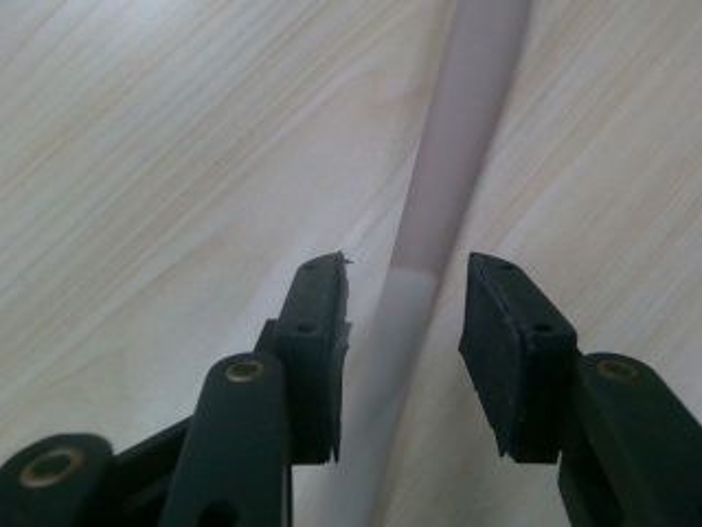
Of the two, the point at column 406, row 319 and the point at column 516, row 277, the one nearest the camera is the point at column 516, row 277.
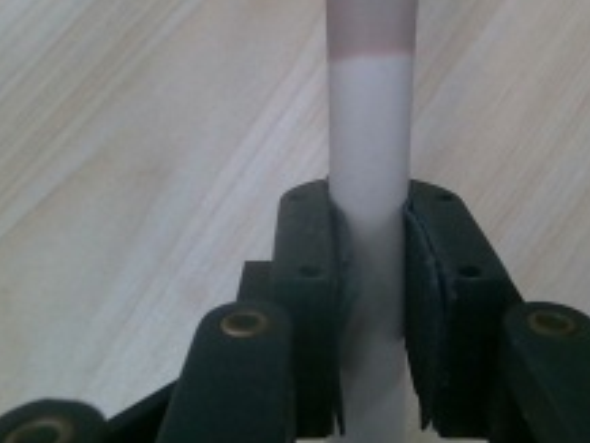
Of the two, the point at column 256, row 120 and the point at column 142, row 436, the one nearest the camera is the point at column 142, row 436.
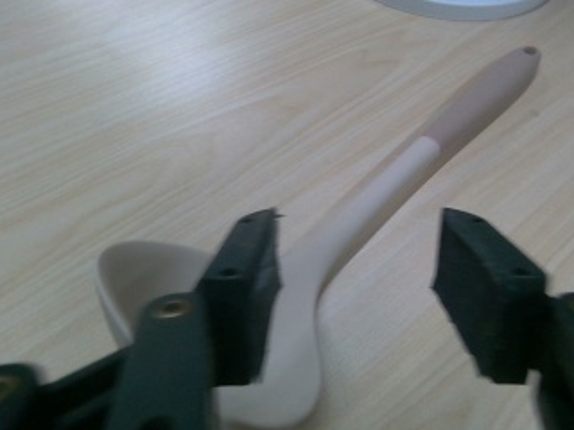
Of the two, the point at column 260, row 128 and the point at column 182, row 325, the one nearest the camera is the point at column 182, row 325.
